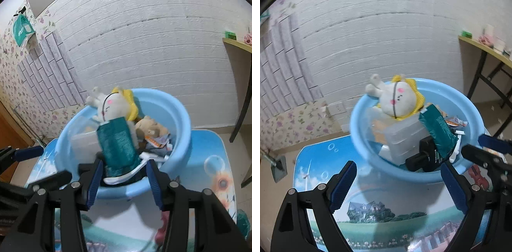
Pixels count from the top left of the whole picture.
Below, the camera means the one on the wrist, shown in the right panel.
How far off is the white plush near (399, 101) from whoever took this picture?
9.2 in or so.
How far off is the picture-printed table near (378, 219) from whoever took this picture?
6.7 in or so.
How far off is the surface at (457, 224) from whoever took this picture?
5.3 in or so.
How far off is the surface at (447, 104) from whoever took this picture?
10.2 in or so.
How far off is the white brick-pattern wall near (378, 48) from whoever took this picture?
20.6 in or so.
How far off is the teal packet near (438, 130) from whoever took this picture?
6.9 in or so.
